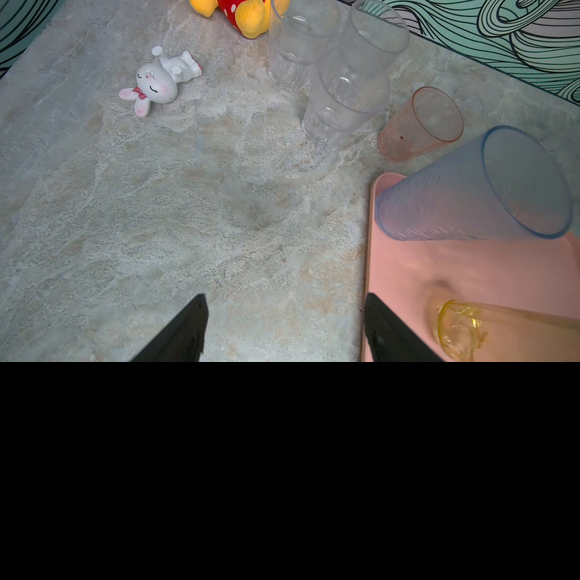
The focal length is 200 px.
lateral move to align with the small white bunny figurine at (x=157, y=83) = 0.141 m left.
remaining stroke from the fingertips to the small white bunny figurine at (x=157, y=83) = 0.192 m.
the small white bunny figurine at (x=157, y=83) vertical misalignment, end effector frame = 0.082 m up.
